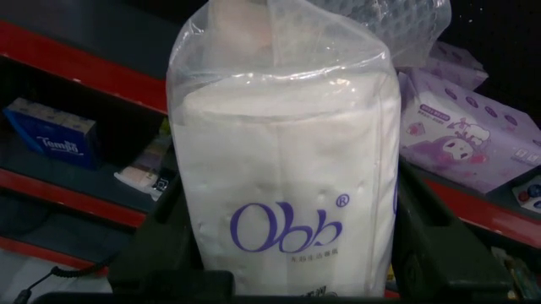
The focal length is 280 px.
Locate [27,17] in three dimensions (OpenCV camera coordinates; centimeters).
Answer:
(-27.7, -15.3, 30.8)

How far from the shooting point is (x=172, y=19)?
387mm

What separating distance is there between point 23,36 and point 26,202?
0.881 metres

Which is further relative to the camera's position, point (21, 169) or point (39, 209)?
point (39, 209)

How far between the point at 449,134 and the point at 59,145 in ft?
2.401

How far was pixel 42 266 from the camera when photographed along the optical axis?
0.893 metres

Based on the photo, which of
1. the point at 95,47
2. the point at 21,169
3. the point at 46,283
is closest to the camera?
the point at 95,47

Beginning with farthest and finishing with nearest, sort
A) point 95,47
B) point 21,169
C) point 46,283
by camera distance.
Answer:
point 46,283
point 21,169
point 95,47

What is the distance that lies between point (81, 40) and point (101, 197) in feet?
1.424

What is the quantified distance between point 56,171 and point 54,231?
408mm

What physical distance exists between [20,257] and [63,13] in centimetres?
95.3

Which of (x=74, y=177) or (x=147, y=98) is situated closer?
(x=147, y=98)

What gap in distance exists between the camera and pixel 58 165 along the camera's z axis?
2.091ft

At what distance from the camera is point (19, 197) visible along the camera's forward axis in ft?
2.985

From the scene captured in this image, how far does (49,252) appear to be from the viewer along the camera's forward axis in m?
0.873

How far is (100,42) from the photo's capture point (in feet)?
1.059

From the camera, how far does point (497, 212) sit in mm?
367

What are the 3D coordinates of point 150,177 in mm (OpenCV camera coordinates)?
(-284, 63, 648)

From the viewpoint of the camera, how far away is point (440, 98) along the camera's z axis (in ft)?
0.992

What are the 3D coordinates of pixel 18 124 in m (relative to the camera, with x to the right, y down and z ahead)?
(-0.528, -0.056, 0.565)

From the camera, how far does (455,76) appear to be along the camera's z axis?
0.392 meters

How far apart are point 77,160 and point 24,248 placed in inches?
19.92

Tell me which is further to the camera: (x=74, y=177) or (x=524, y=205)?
(x=74, y=177)
